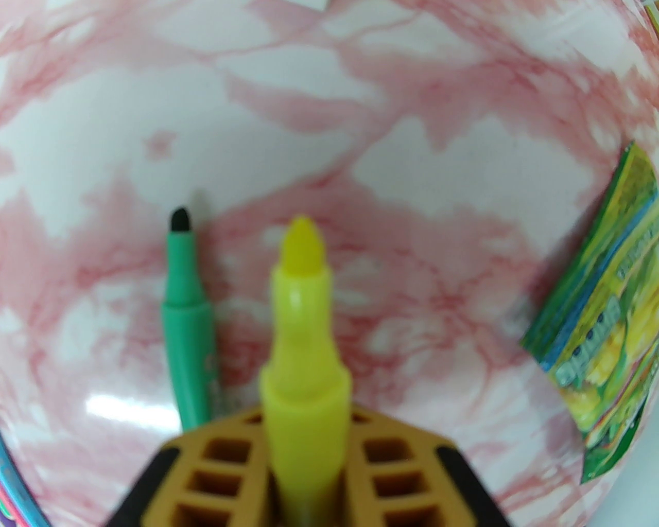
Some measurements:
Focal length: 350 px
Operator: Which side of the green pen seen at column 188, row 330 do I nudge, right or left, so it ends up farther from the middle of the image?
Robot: Right.
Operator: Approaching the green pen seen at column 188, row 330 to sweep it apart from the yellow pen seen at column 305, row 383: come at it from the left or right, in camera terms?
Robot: Right.
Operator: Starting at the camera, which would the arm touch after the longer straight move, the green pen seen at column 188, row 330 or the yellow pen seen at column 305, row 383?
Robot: The green pen.
